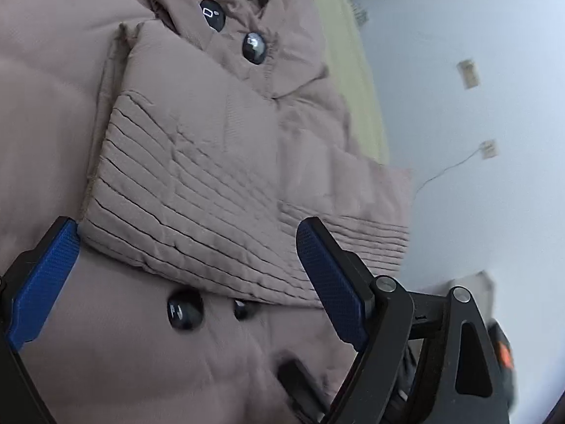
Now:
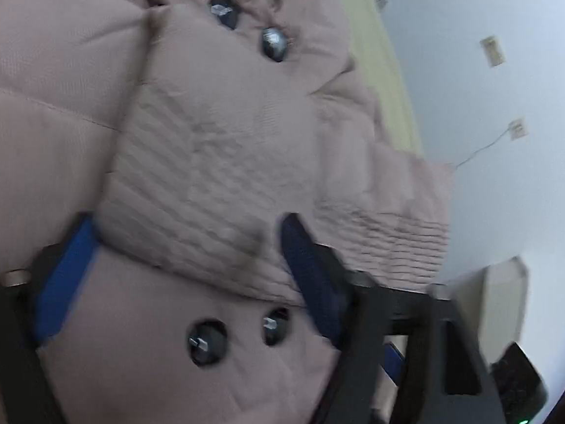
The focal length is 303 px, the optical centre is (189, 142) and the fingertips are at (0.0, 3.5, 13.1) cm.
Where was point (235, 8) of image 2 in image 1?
[223, 12]
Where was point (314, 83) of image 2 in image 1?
[289, 85]
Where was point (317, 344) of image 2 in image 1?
[283, 324]
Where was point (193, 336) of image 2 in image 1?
[171, 303]
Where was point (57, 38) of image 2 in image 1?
[68, 22]
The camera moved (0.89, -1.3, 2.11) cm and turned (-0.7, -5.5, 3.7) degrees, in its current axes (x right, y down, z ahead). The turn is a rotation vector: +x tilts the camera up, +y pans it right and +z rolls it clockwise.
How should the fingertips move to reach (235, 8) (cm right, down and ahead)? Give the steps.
In image 1: (223, 12)
Lens distortion: too large to triangulate
Depth by eye ≈ 21.4 cm
Right of the camera ≈ 3.5 cm
Down from the camera ≈ -10.2 cm
Offset = (right, down, depth) − fingertips = (3.5, -10.2, 21.4) − (0.0, 3.5, 13.1) = (3.5, -13.7, 8.3) cm
Would the fingertips close on that exact spot? no
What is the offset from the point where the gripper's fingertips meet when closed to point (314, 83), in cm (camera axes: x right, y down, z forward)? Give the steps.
In image 1: (289, 85)
Lens distortion: too large to triangulate
Depth by eye ≈ 25.1 cm
Right of the camera ≈ 11.1 cm
Down from the camera ≈ -5.3 cm
Offset = (right, down, depth) − fingertips = (11.1, -5.3, 25.1) − (0.0, 3.5, 13.1) = (11.1, -8.8, 12.0) cm
Would the fingertips close on that exact spot? no
